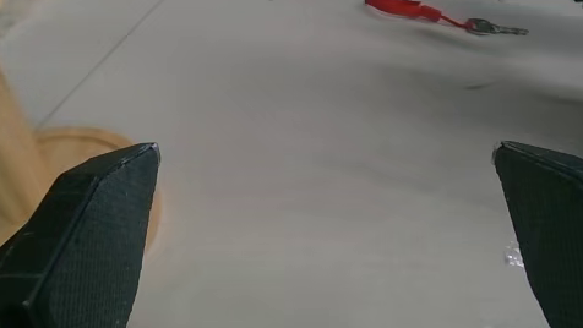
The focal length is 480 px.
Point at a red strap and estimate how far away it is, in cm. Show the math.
Position in the image: (402, 7)
Opposite edges: (366, 0), (448, 17)
Size in the image = √((448 - 366)² + (17 - 0)²) = 84 px
Physical size ≈ 7.5 cm
Distance = focal length · physical size / size in the image = 480 · 7.5 / 84 = 42.9 cm
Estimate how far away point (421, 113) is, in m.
0.330
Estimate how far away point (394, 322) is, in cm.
21.9
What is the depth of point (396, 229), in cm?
25.6
